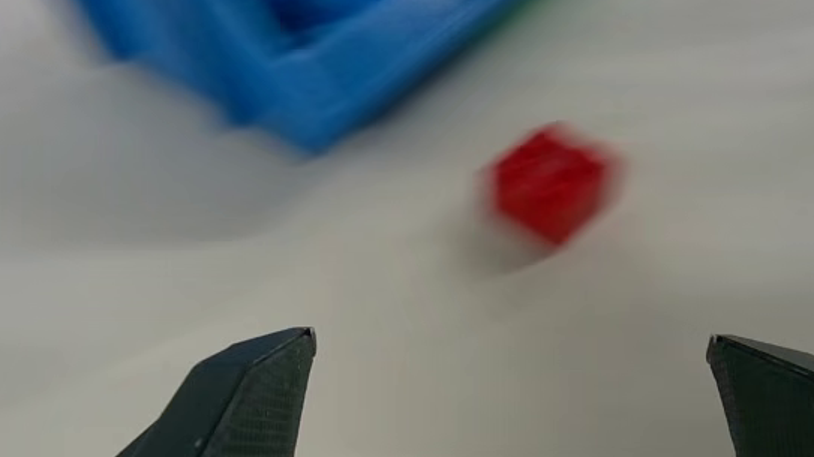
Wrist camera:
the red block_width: 37mm
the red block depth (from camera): 186mm
